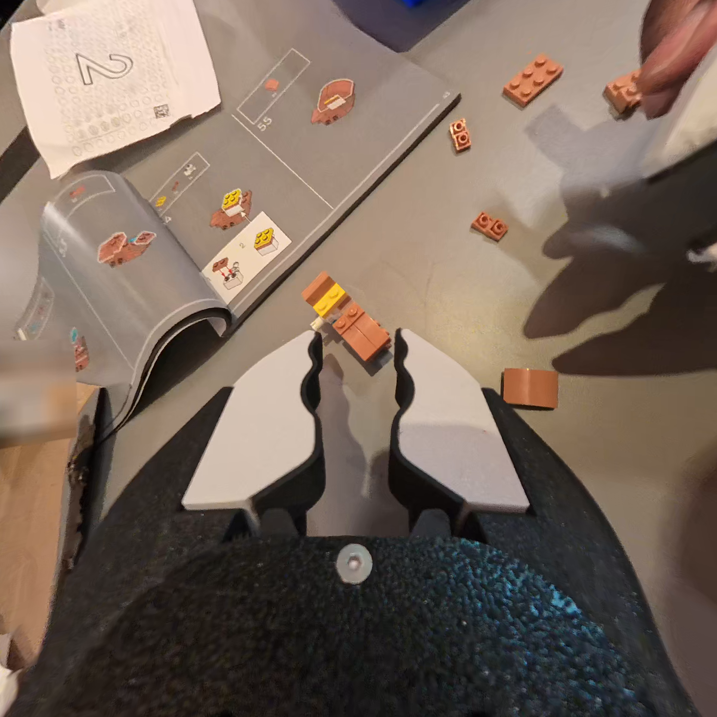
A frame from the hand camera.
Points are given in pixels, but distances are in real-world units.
how far away is point 331,393 from point 662,521
0.152 m.
I need the actual distance from point 518,409 to point 7,122, not the on-screen one.
0.502 m.
Distance of point 7,122 from the lens?
0.287 m.
